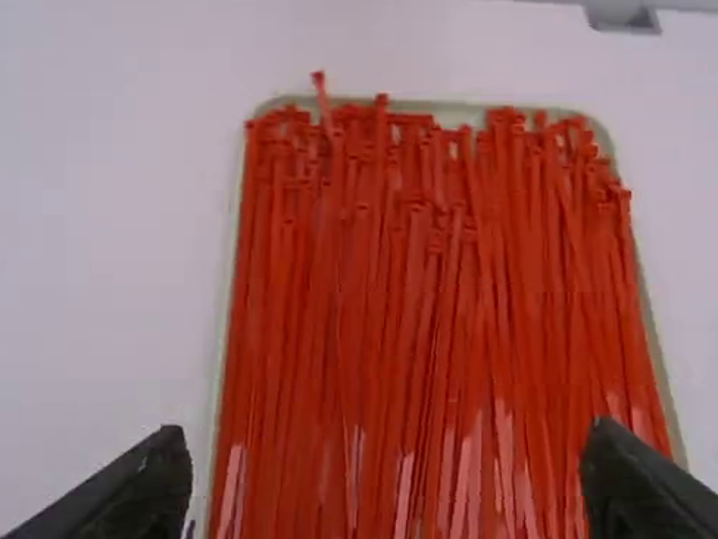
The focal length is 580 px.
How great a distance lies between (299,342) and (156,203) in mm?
133

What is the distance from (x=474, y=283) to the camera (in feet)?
1.17

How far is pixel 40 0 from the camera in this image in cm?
44.5

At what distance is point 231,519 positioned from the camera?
0.974 ft

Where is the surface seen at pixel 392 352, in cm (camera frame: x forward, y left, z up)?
(33.4, -1.9, -4.8)

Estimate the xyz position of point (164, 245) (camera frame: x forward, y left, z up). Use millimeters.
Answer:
(362, 121, 15)

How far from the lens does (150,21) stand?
0.44 meters

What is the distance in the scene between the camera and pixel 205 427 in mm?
318

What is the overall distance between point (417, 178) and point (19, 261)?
25.3 cm

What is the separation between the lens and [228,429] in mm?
314

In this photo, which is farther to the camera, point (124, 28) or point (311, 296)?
point (124, 28)

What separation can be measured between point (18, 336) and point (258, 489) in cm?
16.3

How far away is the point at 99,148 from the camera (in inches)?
15.34

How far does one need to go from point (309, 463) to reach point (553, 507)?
0.13 m

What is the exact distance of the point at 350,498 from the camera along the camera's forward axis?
0.994 feet

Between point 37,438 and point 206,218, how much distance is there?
153 mm

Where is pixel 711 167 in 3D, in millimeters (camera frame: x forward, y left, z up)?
(417, -266, 77)

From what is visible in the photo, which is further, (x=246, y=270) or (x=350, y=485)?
(x=246, y=270)

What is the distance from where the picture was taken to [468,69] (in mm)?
443

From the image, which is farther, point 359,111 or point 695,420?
point 359,111

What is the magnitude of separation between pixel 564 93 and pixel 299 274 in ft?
0.85

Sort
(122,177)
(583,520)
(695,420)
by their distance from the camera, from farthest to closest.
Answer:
(122,177)
(695,420)
(583,520)

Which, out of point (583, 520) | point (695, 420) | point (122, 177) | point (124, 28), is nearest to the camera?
point (583, 520)
